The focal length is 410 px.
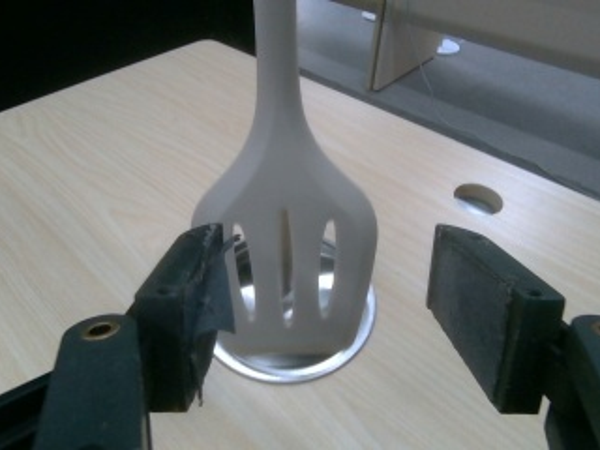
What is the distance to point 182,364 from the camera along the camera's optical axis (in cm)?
7.1

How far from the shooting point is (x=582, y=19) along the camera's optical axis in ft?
4.554

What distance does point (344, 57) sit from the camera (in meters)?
2.233

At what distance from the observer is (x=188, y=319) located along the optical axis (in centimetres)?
7.1

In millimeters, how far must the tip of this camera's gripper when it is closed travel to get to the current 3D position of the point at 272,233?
73

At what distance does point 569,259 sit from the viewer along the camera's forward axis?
14.86 inches

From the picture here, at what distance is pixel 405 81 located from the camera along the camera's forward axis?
6.892 ft

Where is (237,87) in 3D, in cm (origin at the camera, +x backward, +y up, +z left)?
(-58.1, 19.7, 9.0)

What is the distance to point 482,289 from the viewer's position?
0.264 feet

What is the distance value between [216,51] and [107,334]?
0.675 metres

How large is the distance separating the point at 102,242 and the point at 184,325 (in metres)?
0.345

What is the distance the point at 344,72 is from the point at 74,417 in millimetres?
2199

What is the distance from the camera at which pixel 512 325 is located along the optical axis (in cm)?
7.2

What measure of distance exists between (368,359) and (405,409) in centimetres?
4.2

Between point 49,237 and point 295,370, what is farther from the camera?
point 49,237

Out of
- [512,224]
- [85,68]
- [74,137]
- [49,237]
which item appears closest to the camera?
[49,237]

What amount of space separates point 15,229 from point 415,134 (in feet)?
1.498

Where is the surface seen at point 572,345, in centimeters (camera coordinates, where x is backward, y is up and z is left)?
(-6.6, -1.9, -4.4)

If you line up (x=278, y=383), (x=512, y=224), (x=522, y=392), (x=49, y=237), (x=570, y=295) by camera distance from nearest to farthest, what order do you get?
(x=522, y=392) → (x=278, y=383) → (x=570, y=295) → (x=49, y=237) → (x=512, y=224)

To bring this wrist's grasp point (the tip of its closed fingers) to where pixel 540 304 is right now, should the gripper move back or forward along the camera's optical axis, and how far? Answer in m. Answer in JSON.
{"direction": "back", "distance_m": 0.044}

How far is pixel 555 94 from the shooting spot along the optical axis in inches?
80.80

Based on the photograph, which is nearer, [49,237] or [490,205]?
[49,237]

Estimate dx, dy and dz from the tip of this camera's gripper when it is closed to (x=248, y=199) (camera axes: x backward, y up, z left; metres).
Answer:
(-0.064, 0.020, 0.028)

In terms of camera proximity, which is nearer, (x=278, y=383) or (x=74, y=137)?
(x=278, y=383)

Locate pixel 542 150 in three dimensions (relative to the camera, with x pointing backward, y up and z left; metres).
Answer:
(-1.732, 0.312, -1.022)

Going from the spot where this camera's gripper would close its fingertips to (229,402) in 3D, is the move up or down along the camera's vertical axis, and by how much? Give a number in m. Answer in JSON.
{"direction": "down", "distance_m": 0.113}

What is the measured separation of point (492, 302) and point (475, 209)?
1.276ft
